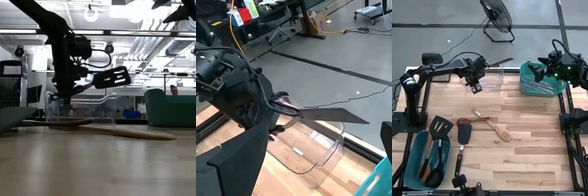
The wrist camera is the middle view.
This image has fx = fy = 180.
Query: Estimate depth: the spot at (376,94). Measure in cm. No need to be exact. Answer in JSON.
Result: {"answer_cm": 180}
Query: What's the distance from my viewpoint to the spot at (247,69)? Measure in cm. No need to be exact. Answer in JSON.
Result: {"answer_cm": 35}
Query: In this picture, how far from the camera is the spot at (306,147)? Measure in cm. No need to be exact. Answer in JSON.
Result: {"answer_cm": 54}
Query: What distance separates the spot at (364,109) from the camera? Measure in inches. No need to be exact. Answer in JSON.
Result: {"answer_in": 67}
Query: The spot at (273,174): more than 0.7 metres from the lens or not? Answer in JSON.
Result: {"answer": false}
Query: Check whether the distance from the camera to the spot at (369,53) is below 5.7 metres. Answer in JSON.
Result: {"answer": true}
